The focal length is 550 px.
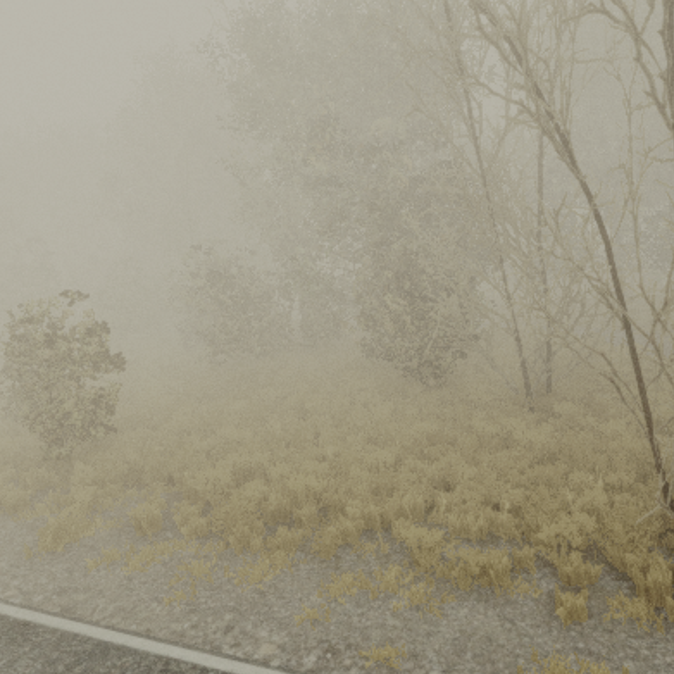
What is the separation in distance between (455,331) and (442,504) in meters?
5.01

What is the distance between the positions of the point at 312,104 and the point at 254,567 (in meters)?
15.4

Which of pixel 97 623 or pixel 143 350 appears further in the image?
pixel 143 350

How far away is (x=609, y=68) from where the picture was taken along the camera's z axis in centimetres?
2318

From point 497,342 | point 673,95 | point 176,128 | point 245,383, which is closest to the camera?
point 673,95

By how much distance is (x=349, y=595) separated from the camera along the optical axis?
7001 mm

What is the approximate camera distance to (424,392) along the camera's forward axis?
1462 cm

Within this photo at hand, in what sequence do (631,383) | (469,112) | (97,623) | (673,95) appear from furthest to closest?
(631,383) → (469,112) → (97,623) → (673,95)

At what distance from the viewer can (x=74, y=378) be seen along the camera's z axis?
37.8 feet

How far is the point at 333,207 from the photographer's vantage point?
55.5 ft

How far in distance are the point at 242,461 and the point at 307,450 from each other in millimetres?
1291

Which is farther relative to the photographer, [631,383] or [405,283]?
[405,283]

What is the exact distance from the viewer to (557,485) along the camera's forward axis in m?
8.94

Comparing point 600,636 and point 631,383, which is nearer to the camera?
point 600,636

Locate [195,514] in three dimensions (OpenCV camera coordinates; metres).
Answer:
(-2.30, 2.87, 9.20)

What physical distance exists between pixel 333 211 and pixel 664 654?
49.7 ft

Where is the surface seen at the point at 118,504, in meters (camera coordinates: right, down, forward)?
(-3.99, 3.02, 10.30)

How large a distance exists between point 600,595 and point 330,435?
6689 mm

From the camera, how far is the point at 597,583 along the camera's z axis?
677cm

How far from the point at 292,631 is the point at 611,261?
5953 mm

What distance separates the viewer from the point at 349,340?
2341 centimetres
